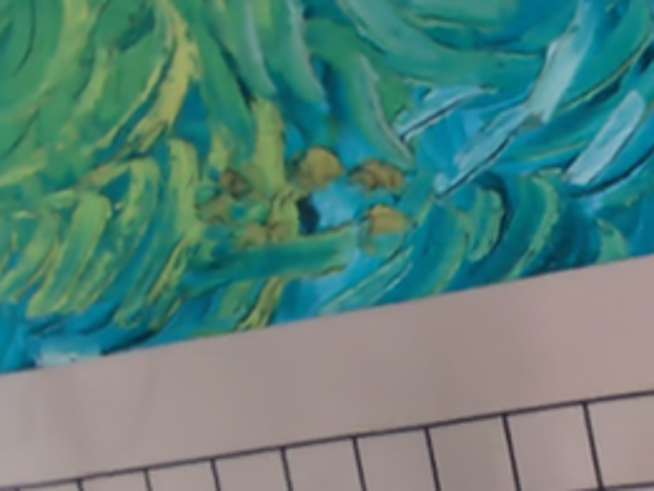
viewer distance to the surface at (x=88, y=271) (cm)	35.2
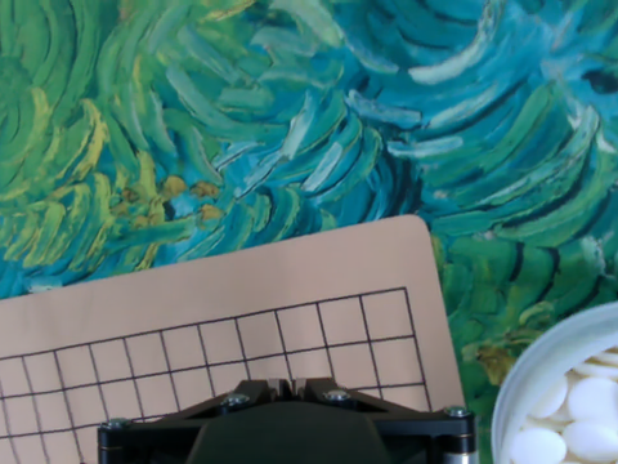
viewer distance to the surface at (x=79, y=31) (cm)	30.8
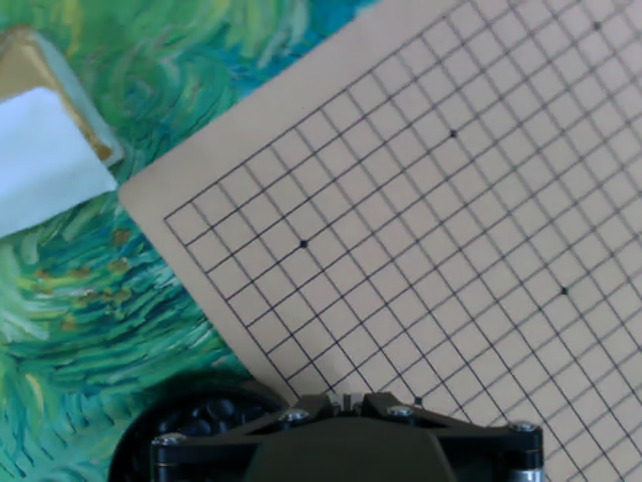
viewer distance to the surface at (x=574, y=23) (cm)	43.7
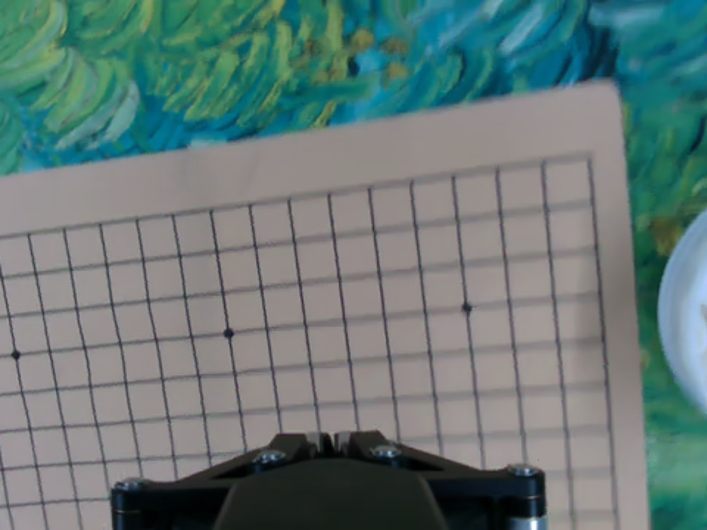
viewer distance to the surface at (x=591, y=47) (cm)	33.9
